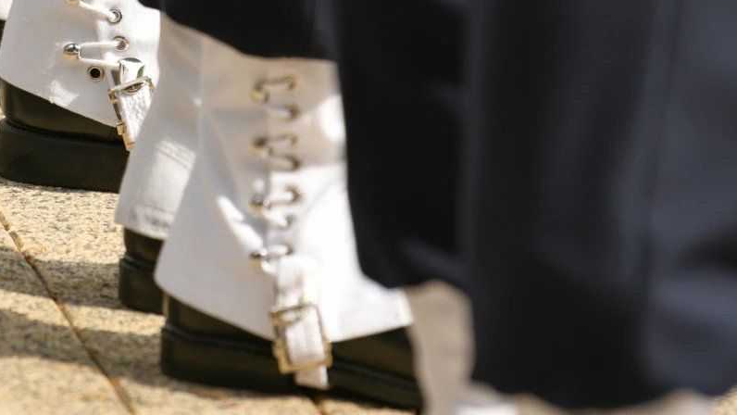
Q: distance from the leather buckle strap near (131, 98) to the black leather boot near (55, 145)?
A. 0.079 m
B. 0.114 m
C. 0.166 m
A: A
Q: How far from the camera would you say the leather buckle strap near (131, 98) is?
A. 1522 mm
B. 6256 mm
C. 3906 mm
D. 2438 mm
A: A
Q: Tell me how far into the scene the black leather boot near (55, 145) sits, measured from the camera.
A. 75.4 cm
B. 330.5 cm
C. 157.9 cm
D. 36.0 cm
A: C
